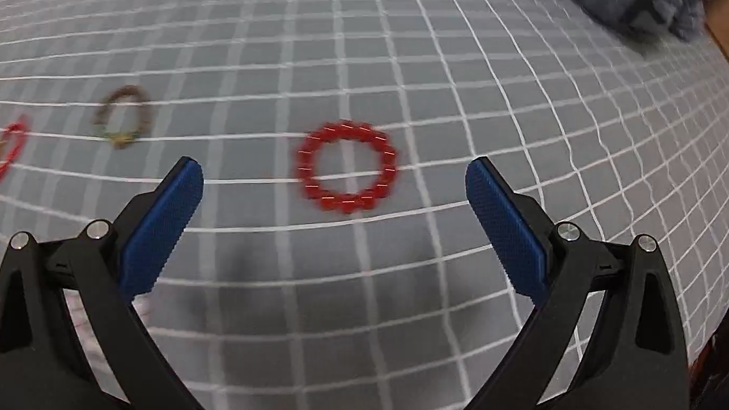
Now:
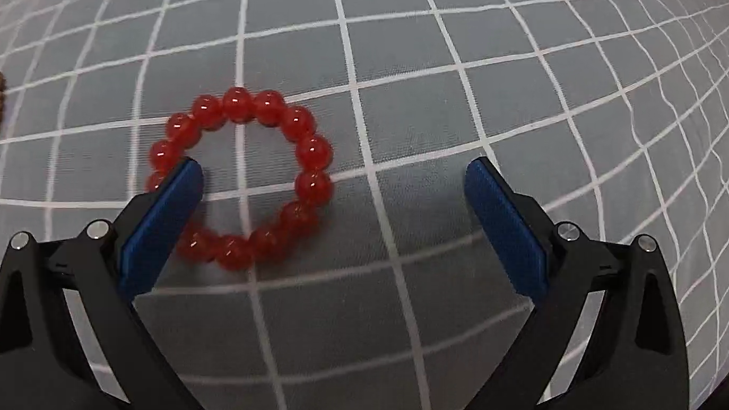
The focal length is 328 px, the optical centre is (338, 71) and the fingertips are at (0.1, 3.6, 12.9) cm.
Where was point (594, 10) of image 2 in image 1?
[556, 85]
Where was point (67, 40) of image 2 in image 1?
[205, 75]
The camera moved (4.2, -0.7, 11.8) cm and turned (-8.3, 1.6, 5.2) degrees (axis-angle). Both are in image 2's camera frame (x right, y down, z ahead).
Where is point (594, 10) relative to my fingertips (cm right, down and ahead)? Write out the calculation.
Same point in image 1: (556, 85)
Lens distortion: too large to triangulate
Estimated depth ≈ 16.9 cm
Right of the camera ≈ 17.3 cm
Down from the camera ≈ -4.1 cm
From the fingertips = (right, down, depth) − fingertips = (17.3, -4.1, 16.9) − (0.1, 3.6, 12.9) = (17.2, -7.7, 4.0) cm
Would closing now pinch that exact spot? no
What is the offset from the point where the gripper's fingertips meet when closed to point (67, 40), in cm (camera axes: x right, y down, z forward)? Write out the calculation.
Same point in image 1: (205, 75)
Lens distortion: too large to triangulate
Estimated depth ≈ 15.1 cm
Right of the camera ≈ -16.8 cm
Down from the camera ≈ -1.9 cm
From the fingertips = (right, down, depth) − fingertips = (-16.8, -1.9, 15.1) − (0.1, 3.6, 12.9) = (-16.9, -5.5, 2.2) cm
Would closing now pinch that exact spot? no
